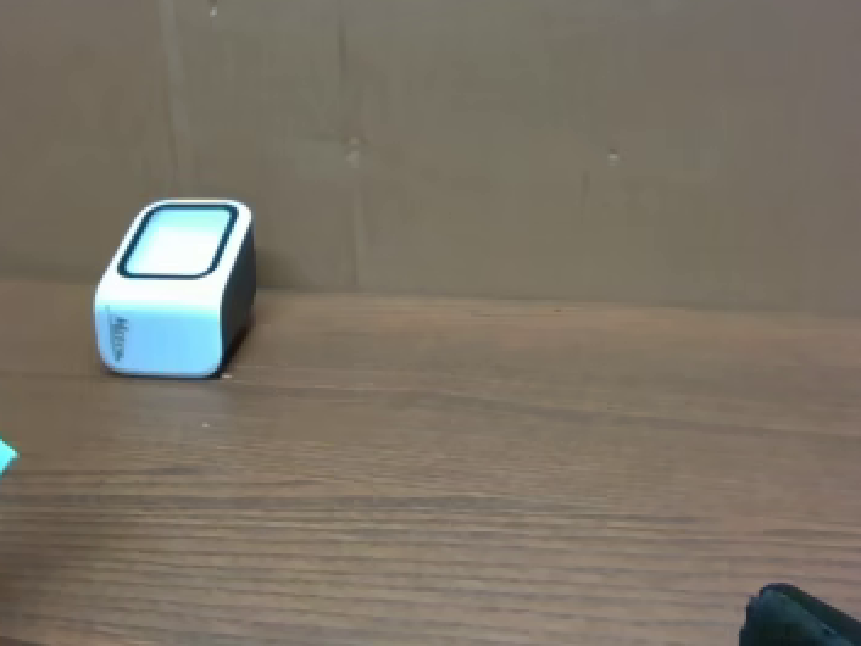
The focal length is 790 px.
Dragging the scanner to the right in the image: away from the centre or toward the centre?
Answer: toward the centre
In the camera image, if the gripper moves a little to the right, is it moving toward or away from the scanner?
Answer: away from
